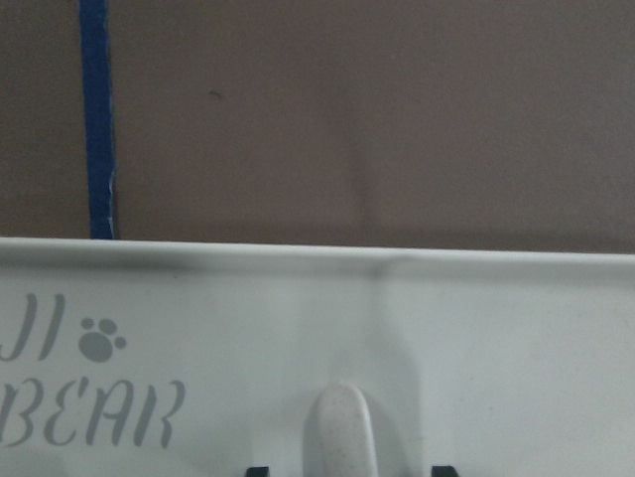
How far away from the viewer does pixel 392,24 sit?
155 mm
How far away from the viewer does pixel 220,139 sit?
157 mm
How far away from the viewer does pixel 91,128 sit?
157 mm
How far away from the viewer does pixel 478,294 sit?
158 mm
